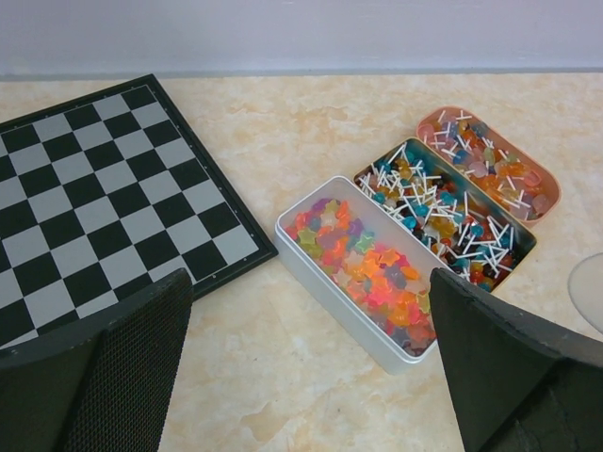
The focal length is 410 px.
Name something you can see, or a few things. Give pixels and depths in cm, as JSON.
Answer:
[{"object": "white tray", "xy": [364, 266], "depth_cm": 43.6}, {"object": "black-and-white checkerboard", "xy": [46, 198], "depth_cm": 44.0}]

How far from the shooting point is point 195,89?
571mm

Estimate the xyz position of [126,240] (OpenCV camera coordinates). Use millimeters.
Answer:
(-180, 15, 423)

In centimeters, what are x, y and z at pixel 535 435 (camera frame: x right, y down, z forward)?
(4.6, 4.1, 7.9)

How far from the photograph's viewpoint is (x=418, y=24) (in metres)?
0.592

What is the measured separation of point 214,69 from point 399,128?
28.6cm

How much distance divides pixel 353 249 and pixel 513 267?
0.175 m

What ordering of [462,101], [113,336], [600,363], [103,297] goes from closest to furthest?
[600,363] → [113,336] → [103,297] → [462,101]

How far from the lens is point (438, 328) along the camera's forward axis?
0.448 ft

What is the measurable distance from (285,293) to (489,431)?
0.338 m

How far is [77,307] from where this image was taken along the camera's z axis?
0.384 m

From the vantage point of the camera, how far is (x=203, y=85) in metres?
0.577

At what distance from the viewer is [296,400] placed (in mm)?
378

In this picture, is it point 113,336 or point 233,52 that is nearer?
point 113,336

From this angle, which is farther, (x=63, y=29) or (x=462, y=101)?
(x=462, y=101)

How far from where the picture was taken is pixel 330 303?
402mm

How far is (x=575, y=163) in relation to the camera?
0.565 metres

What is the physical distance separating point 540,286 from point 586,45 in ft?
1.545
